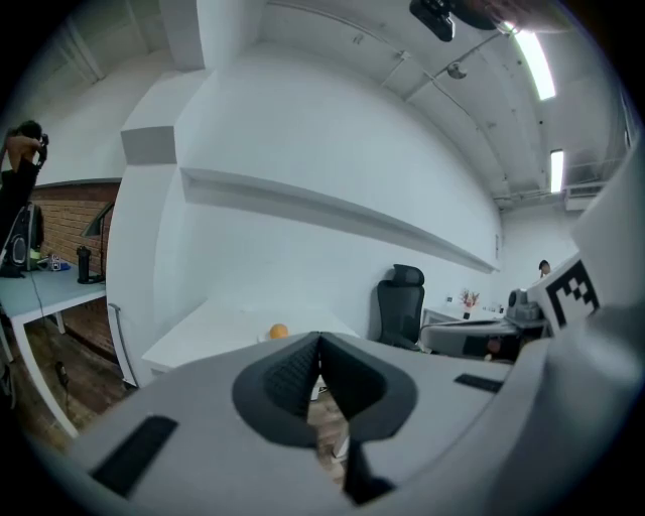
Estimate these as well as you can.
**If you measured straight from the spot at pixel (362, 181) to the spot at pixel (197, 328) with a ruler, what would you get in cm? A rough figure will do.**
117 centimeters

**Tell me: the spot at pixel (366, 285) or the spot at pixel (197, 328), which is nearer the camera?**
The spot at pixel (197, 328)

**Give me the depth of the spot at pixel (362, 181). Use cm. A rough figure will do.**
92 centimeters

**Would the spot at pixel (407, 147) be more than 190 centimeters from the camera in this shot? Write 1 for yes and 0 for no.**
0

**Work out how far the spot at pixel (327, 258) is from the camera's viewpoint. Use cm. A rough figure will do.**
102 centimeters

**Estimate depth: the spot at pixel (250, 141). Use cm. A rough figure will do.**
68 centimeters

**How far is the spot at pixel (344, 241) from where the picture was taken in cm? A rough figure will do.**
106 centimeters

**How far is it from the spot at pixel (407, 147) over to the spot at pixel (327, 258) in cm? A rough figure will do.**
127 centimeters

